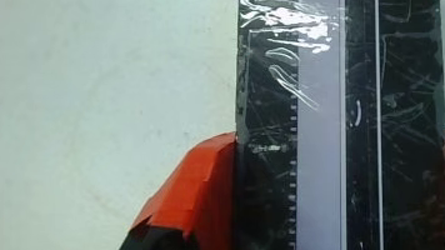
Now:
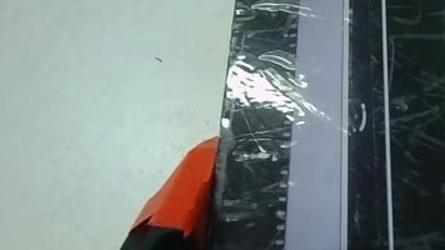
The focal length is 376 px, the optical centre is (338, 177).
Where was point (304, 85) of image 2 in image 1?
moved
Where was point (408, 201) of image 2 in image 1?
moved
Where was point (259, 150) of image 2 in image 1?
moved
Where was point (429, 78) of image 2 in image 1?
moved
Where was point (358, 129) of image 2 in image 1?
moved
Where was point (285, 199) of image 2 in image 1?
moved
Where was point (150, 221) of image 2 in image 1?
on the gripper
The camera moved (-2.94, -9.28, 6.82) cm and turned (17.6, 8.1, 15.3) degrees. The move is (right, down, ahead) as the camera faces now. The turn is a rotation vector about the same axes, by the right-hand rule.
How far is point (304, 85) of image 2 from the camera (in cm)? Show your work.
Same point in image 1: it moved, so can't triangulate
Depth ~ 10.4 cm
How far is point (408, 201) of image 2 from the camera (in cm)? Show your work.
Same point in image 1: it moved, so can't triangulate
Depth ~ 9.2 cm
